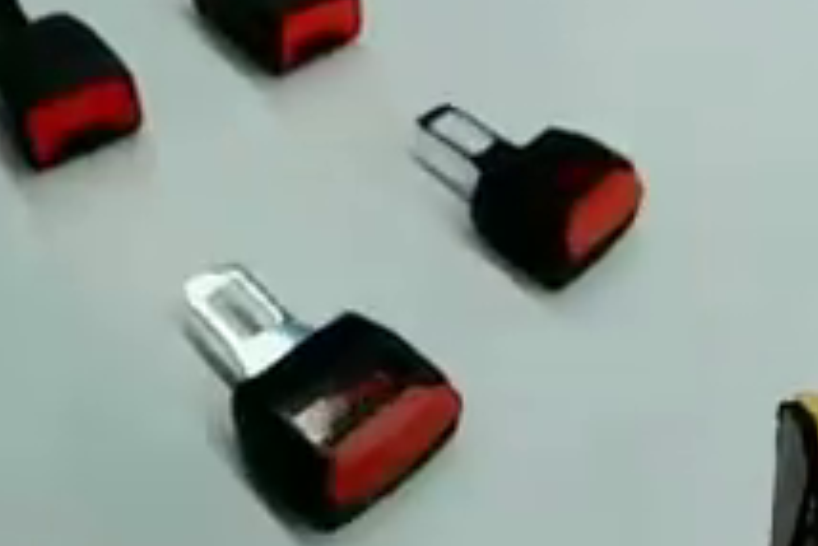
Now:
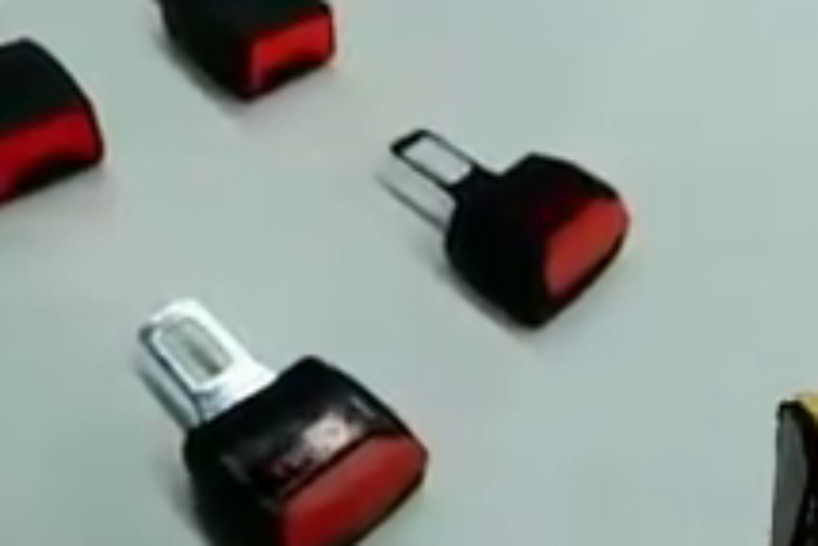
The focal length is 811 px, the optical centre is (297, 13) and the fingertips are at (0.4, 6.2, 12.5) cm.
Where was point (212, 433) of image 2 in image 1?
[260, 386]
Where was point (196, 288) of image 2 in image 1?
[236, 251]
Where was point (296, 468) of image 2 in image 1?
[342, 416]
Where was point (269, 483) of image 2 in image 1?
[316, 430]
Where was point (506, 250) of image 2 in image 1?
[528, 217]
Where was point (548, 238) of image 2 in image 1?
[568, 207]
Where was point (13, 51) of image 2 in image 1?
[49, 24]
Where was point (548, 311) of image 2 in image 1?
[569, 274]
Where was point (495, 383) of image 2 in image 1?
[520, 341]
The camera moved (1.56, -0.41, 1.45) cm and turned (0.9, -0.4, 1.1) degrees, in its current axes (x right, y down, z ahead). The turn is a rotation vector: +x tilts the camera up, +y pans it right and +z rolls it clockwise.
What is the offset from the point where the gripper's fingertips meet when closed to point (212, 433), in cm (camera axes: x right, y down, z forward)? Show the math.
Same point in image 1: (260, 386)
Lens distortion: too large to triangulate
Depth by eye ≈ 18.8 cm
Right of the camera ≈ -2.2 cm
Down from the camera ≈ 10.8 cm
Offset = (right, down, depth) - fingertips = (-2.2, 10.8, 18.8) - (0.4, 6.2, 12.5) = (-2.6, 4.6, 6.3) cm
If I closed now, would that point be between the fingertips? no
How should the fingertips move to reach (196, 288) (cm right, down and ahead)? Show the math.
Same point in image 1: (236, 251)
Lens distortion: small
With the camera's turn undone = (236, 251) rotated by (-0.9, 0.4, -1.1) degrees = (246, 266)
Parallax in x = 246 - 196 = 50 px
Pixels from centre = 246 - 297 = -51 px
Depth = (focal length · move right - pixels from centre · move ahead) / parallax = (811 · 1.56 - (-51) · 1.45) / 50 = (1265.16 - (-73.95)) / 50 = 1339.11 / 50 = 26.8 cm
Right of the camera ≈ -3.5 cm
Down from the camera ≈ 9.5 cm
Offset = (right, down, depth) - fingertips = (-3.5, 9.5, 26.8) - (0.4, 6.2, 12.5) = (-3.9, 3.3, 14.3) cm
If I closed now, would that point be between the fingertips? no
